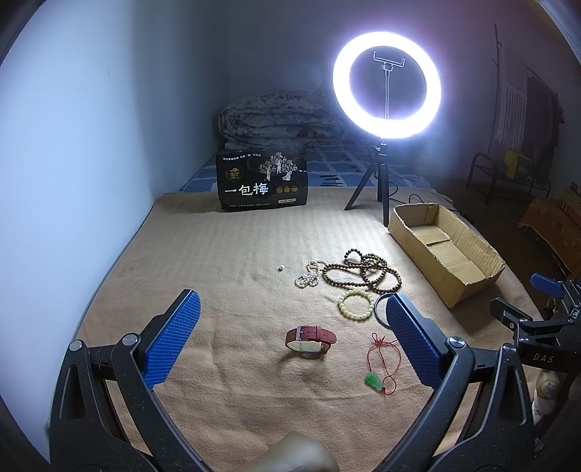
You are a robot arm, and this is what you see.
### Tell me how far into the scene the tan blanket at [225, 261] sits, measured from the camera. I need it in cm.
~42.2 centimetres

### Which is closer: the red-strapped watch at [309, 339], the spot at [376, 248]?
the red-strapped watch at [309, 339]

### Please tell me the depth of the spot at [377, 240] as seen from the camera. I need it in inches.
~18.7 inches

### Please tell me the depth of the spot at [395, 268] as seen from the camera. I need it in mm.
~397 millimetres

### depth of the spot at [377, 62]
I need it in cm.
~36.2 centimetres

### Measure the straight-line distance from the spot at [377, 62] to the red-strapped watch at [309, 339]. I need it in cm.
~53.7 centimetres

